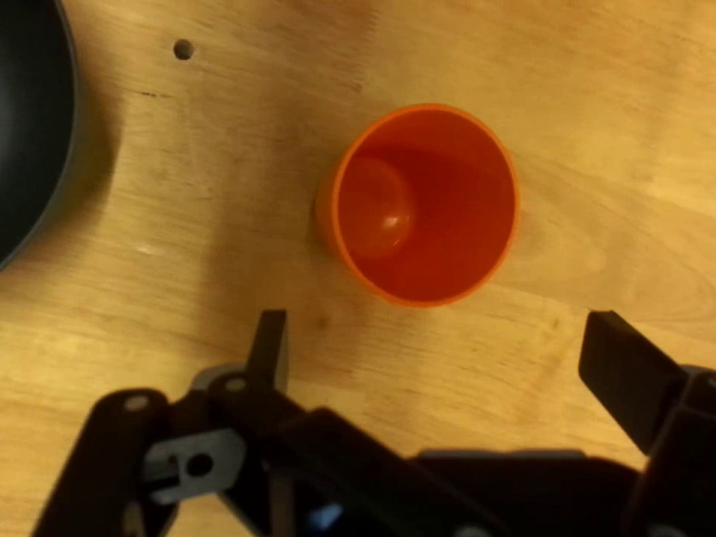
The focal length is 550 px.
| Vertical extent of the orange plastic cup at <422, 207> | 0.09 m |
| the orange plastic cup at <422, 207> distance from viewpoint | 0.29 m |
